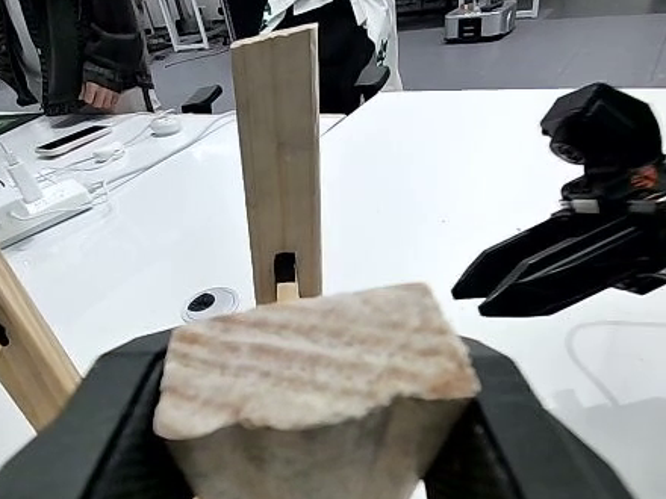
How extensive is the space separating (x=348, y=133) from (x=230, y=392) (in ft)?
2.369

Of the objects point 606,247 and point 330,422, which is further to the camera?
point 606,247

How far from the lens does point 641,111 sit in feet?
0.751

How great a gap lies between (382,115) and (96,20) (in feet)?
2.261

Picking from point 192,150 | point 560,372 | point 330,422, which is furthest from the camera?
point 192,150

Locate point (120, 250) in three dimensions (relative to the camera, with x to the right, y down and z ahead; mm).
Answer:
(-261, 1, 549)

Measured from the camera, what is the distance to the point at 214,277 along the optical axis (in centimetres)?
47.0

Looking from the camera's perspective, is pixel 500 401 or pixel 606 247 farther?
pixel 606 247

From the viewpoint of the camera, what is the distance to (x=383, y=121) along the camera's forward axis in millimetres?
776

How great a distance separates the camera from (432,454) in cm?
7.1

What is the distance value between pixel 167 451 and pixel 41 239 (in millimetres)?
659

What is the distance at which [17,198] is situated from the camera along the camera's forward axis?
645mm

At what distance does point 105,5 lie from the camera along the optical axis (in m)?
1.015

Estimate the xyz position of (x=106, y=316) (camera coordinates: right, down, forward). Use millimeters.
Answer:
(-225, 67, 438)

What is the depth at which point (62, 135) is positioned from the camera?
0.994 metres

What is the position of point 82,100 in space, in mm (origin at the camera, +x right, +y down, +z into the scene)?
(-567, -334, 1052)

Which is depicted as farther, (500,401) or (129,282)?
(129,282)

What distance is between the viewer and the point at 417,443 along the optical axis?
0.067 meters

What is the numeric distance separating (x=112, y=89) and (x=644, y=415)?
1.117 metres

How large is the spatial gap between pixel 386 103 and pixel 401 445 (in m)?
0.831

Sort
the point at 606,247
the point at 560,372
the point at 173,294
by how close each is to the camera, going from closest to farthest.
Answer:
1. the point at 606,247
2. the point at 560,372
3. the point at 173,294

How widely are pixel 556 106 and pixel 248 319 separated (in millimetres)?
236

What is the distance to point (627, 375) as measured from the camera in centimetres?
30.9
